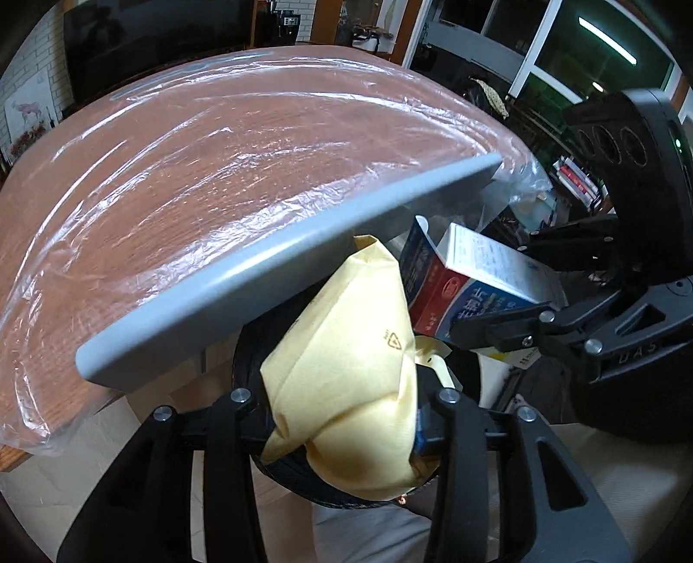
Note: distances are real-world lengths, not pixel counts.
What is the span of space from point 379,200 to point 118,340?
0.112 meters

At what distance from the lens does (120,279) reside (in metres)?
0.086

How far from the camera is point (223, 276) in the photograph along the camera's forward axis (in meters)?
0.079

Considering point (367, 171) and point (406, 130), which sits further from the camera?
point (406, 130)

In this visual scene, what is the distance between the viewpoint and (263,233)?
0.367 feet

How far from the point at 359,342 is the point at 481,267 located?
0.240 feet

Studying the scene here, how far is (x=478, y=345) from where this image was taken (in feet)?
0.393

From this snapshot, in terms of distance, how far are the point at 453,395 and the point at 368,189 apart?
111mm

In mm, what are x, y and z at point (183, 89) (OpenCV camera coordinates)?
(-175, -211, 192)

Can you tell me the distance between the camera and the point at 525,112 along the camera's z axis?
1.429 metres

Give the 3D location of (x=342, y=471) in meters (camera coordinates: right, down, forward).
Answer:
(0.000, 0.056, 0.065)

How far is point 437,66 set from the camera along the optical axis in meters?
2.333

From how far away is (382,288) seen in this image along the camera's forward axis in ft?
0.309

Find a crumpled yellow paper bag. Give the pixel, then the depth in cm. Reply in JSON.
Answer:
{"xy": [351, 381], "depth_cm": 7.2}

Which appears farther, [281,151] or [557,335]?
[281,151]

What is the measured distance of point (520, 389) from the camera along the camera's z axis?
73.6 cm

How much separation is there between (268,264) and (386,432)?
0.214 feet

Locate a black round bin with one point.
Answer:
(278, 468)

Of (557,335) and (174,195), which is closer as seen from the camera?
(557,335)
